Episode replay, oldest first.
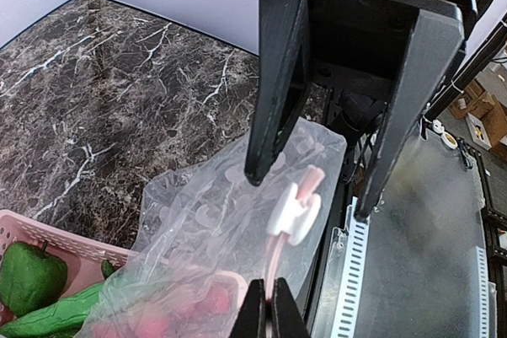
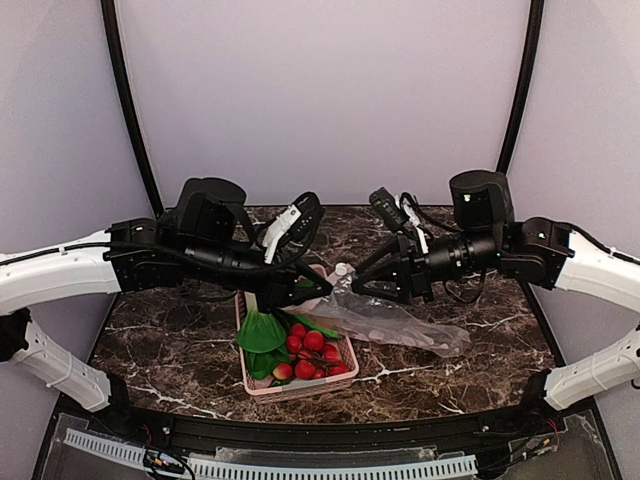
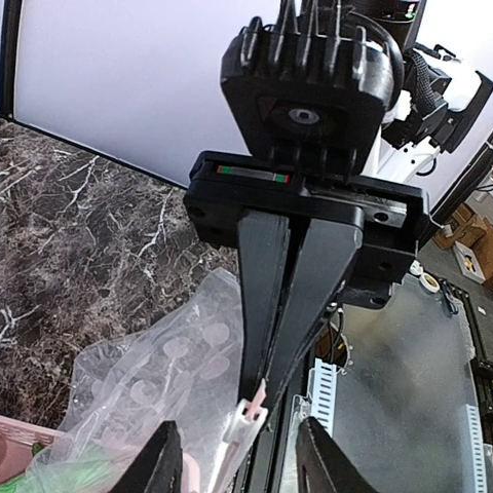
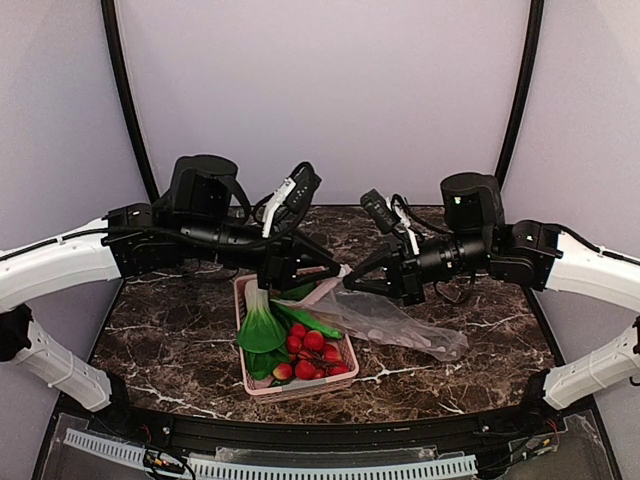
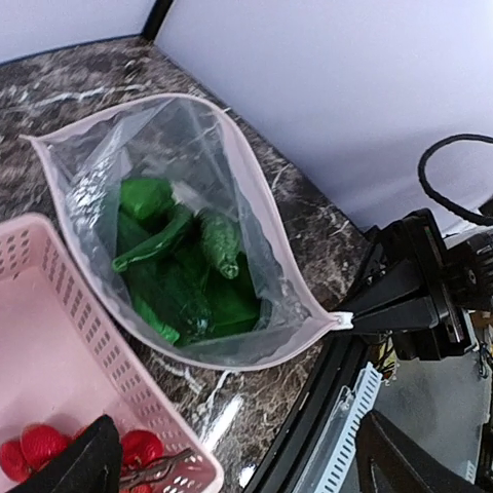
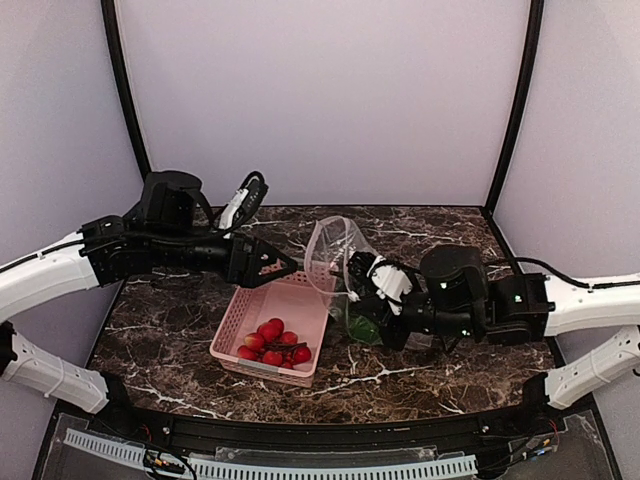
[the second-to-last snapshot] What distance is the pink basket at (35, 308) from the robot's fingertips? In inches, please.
12.1 in

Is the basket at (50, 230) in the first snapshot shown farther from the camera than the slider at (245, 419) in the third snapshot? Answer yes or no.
yes

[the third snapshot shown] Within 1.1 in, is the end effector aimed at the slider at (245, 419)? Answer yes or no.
yes

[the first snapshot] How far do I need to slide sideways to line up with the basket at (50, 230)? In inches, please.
8.8 in to the left

